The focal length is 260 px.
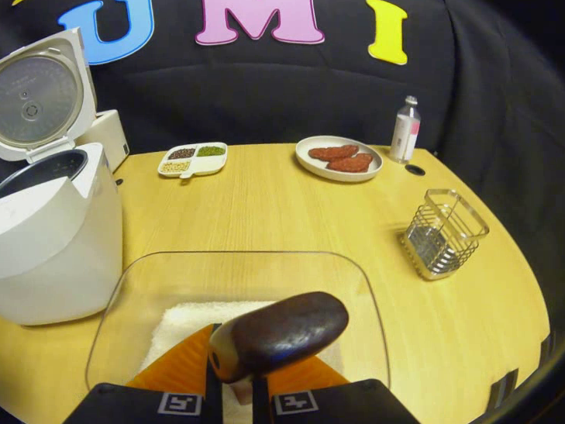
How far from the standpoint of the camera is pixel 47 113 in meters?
0.228

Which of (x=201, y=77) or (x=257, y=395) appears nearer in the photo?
(x=257, y=395)

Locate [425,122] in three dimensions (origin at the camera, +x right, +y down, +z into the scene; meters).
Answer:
(0.596, -0.400, 0.812)

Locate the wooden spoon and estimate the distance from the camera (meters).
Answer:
(280,335), 0.065 meters

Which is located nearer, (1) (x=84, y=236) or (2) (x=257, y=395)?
(2) (x=257, y=395)

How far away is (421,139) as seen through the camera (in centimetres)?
86.3

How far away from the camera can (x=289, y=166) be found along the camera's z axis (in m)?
0.555

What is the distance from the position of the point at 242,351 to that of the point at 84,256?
20.6 centimetres

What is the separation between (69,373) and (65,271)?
0.156 metres

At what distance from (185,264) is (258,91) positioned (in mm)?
574

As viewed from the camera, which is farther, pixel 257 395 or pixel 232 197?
pixel 232 197

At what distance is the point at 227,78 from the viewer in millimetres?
576

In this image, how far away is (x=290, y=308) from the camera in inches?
2.92

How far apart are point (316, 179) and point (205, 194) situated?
0.230 metres

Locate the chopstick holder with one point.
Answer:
(444,232)

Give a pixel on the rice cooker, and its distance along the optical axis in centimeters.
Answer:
(36, 244), 12.0 centimeters

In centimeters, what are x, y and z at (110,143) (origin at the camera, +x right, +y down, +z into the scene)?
(-39.7, -19.2, 46.0)

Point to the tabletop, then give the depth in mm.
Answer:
(249, 205), 425 mm

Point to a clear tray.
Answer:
(233, 263)

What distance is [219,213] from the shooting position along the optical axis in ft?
1.324

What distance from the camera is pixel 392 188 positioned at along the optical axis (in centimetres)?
50.4

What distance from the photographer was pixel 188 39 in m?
0.464
